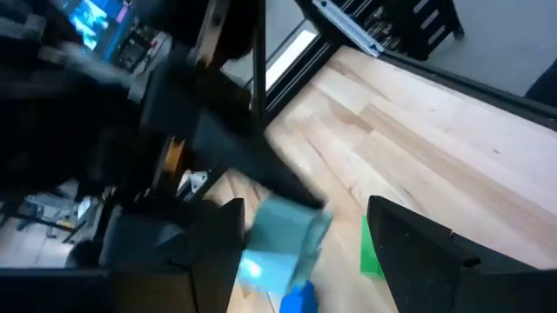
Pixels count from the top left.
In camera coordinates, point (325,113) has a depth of 49.5 centimeters.
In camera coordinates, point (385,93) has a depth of 42.4 centimeters.
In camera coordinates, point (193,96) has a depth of 11.3 centimeters.
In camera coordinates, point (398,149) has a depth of 36.4 centimeters.
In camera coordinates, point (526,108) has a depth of 28.6 centimeters.
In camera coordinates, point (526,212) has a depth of 24.6 centimeters.
